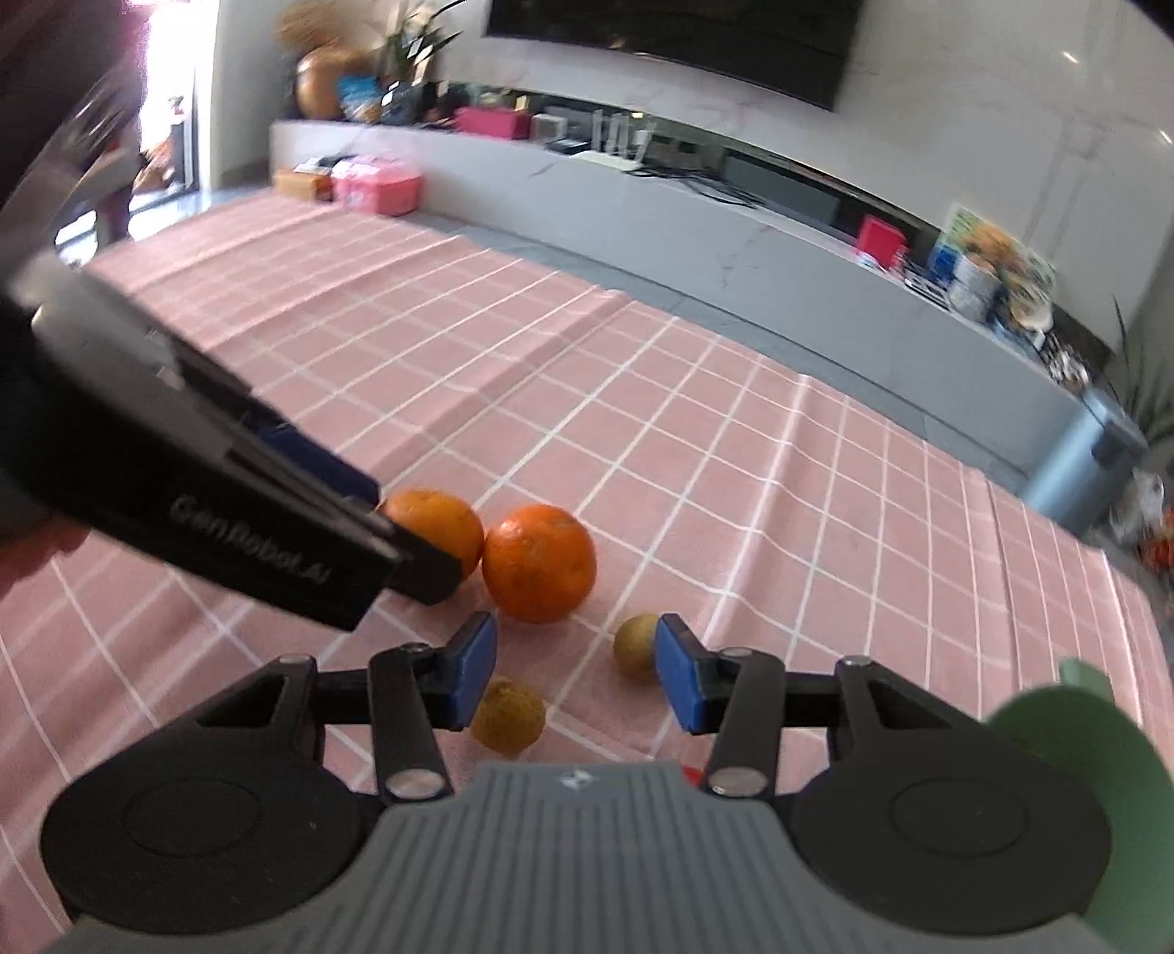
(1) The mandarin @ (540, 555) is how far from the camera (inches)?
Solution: It's about 7.3 in away.
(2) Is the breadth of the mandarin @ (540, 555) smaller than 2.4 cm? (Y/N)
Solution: N.
